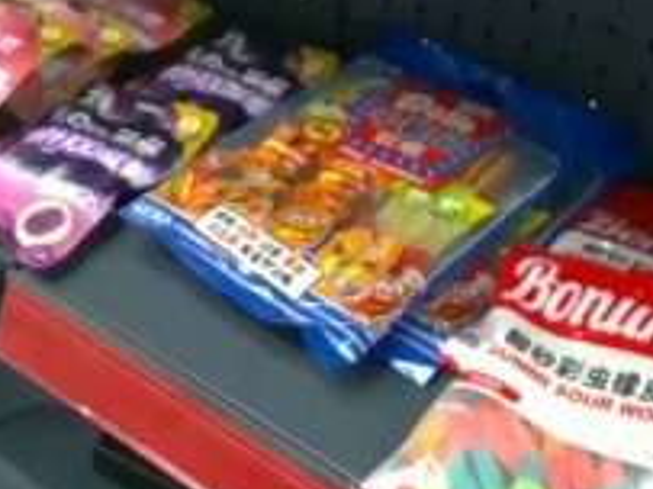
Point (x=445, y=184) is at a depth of 22.4 in.
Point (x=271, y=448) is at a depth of 18.6 in.
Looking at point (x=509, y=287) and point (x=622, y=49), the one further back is point (x=622, y=49).
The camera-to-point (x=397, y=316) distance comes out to 19.9 in.
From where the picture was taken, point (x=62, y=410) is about 38.9 in away.
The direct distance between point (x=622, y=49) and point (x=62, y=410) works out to 24.2 in.
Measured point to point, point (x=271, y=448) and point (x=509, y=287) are 5.3 in apart.
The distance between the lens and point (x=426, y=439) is 18.1 in.
